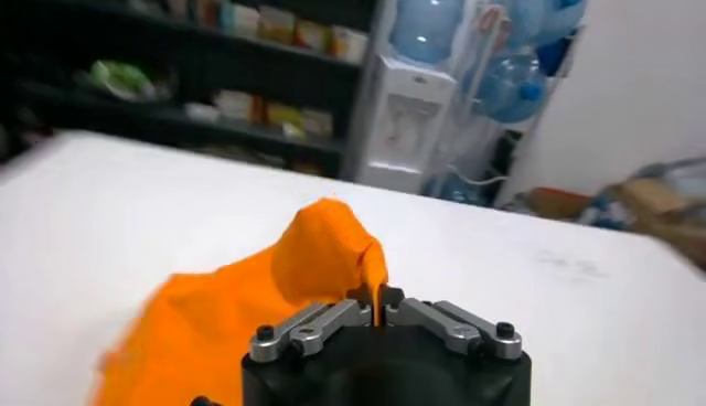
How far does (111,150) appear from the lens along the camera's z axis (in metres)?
0.596

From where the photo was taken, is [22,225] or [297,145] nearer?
[22,225]

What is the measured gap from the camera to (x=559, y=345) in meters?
0.468

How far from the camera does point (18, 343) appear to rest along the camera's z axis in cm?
31.2

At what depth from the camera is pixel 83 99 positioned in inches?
57.95

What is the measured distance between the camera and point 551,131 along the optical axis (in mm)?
2041

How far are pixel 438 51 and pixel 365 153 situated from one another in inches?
20.42

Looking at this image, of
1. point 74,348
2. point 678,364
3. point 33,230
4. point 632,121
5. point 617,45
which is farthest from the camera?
point 632,121

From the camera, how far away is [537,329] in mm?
484

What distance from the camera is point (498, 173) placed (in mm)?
1879

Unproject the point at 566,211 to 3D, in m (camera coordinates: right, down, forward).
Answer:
(1.295, 0.042, 2.204)

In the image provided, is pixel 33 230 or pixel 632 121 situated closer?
pixel 33 230

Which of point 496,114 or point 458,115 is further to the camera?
point 458,115

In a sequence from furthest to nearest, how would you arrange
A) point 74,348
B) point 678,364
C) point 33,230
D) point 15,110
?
point 15,110 → point 678,364 → point 33,230 → point 74,348

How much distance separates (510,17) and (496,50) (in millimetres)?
137

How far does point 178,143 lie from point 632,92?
2368 mm

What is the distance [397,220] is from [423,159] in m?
1.085

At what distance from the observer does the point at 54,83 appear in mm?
1516

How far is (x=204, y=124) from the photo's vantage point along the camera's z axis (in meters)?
1.569

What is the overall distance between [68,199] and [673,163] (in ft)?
9.469

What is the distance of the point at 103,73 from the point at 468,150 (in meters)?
1.772

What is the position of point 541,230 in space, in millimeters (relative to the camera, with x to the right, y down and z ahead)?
(369, 51, 716)

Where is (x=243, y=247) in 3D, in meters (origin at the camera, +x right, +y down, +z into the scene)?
(-0.149, 0.057, 0.482)
